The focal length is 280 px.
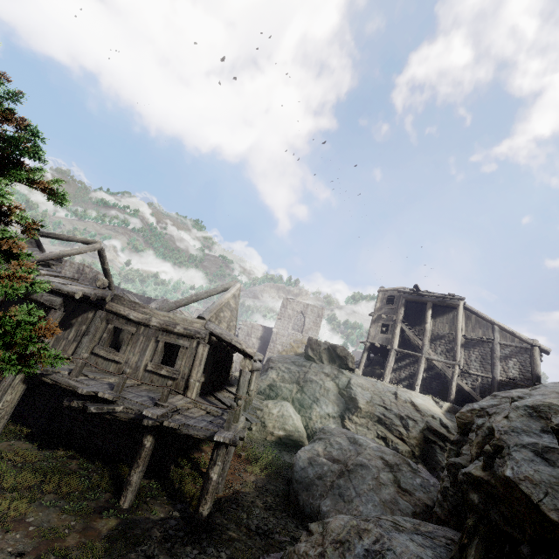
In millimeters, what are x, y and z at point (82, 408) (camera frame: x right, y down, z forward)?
(-5759, 3767, 8172)

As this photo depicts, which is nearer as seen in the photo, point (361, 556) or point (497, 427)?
point (361, 556)

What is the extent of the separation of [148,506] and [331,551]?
264 inches

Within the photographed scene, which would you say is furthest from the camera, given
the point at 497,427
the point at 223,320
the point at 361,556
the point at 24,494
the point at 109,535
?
the point at 223,320

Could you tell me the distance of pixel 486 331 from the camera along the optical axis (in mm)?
23562

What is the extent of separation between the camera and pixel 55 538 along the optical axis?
6246mm

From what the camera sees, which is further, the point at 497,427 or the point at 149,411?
the point at 149,411

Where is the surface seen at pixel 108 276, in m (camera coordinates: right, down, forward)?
(-11.66, -0.21, 19.08)

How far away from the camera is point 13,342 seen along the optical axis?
282cm

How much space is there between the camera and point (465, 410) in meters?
7.57

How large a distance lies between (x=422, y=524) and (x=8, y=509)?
925 cm

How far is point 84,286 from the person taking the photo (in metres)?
11.2

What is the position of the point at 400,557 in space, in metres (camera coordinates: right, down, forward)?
(1.65, 3.79, 3.81)

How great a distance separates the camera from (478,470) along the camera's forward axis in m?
4.42

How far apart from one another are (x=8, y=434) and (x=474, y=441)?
1422 centimetres

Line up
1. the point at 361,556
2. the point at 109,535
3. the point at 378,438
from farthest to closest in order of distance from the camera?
the point at 378,438
the point at 109,535
the point at 361,556

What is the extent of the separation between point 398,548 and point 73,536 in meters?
7.18

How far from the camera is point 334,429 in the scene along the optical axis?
13.3m

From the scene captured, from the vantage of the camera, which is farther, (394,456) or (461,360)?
(461,360)

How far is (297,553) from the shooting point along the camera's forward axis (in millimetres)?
4352

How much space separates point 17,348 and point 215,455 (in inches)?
278

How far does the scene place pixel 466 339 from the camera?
2391cm

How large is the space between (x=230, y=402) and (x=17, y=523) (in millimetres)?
8365
